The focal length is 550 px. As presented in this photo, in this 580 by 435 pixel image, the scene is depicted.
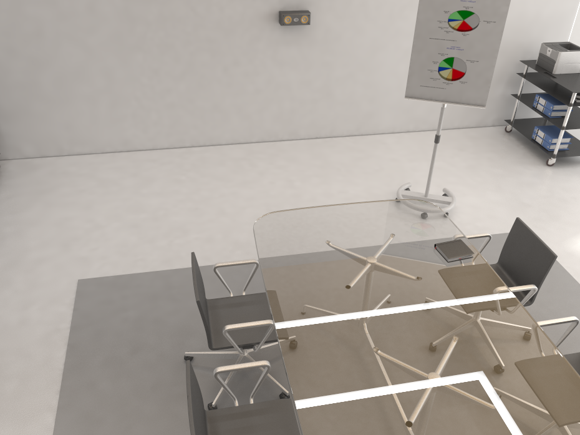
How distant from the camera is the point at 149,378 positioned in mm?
3451

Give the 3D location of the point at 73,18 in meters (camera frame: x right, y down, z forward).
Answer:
(-2.01, -1.85, 5.11)

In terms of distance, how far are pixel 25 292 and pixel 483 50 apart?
155 inches

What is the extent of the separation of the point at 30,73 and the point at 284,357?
163 inches

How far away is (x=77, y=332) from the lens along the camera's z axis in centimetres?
375

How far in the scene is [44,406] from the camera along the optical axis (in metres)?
3.27

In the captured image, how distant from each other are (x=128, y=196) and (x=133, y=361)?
2.06m

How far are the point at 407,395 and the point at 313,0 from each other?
4195mm

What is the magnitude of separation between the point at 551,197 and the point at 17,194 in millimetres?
5107

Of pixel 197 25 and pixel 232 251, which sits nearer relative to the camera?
pixel 232 251

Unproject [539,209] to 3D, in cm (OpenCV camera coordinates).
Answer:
(235, -8, 522)

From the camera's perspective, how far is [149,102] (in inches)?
225

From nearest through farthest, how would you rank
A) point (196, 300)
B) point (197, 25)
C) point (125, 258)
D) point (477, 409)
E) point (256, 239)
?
point (477, 409) < point (196, 300) < point (256, 239) < point (125, 258) < point (197, 25)

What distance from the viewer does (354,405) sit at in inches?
97.2

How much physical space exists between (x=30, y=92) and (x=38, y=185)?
0.92m

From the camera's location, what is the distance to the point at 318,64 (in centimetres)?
586

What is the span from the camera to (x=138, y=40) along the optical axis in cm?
534

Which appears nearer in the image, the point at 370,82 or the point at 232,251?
the point at 232,251

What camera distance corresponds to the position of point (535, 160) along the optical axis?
604 centimetres

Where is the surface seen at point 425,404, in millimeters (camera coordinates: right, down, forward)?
(606, 833, 2484)

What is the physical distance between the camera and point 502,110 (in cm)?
667

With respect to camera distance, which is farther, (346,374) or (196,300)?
(196,300)

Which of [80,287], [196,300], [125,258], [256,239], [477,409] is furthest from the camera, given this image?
[125,258]
